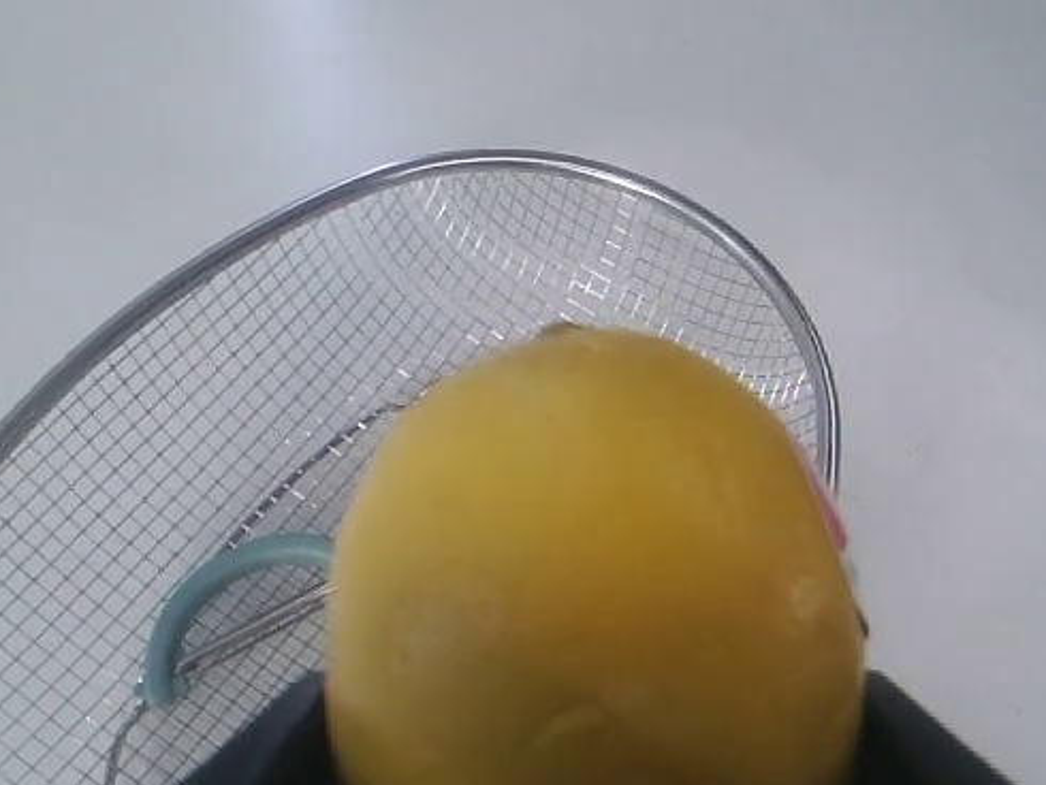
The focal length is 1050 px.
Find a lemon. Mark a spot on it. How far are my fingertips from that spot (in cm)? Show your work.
Where the fingertips would meet: at (592, 744), depth ≈ 12.0 cm
Lemon: at (600, 643), depth ≈ 9.0 cm
Ahead = object depth - fingertip depth = 9.0 - 12.0 = -3.0 cm
Right of the fingertips ≈ 0.0 cm
Down from the fingertips ≈ -1.7 cm
Total distance = √(ahead² + right² + down²) = √((-3.0)² + 0.0² + (-1.7)²) = 3.4 cm
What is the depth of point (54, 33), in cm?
45.0
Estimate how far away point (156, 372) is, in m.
0.317
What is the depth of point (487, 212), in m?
0.357
